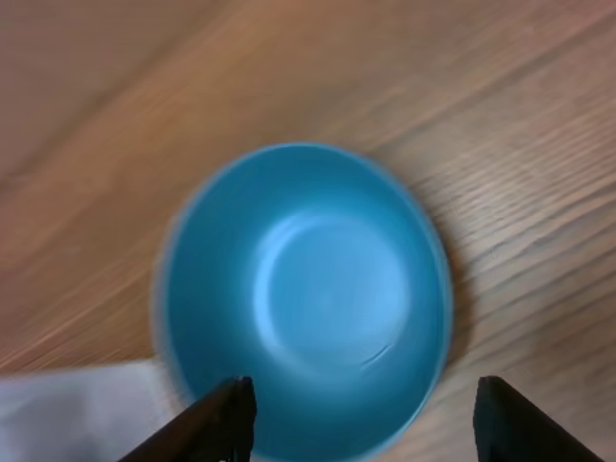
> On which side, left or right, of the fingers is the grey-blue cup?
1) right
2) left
2
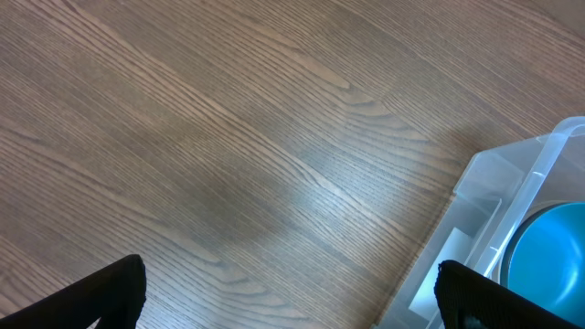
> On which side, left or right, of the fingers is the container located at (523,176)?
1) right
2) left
1
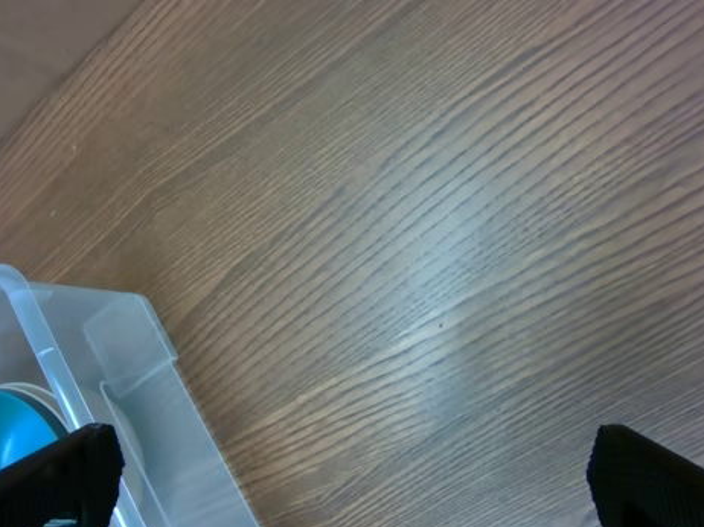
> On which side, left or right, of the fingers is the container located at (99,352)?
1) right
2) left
2
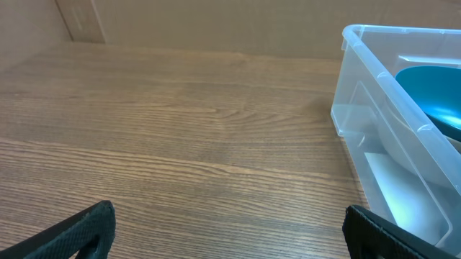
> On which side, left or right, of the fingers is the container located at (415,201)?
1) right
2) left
1
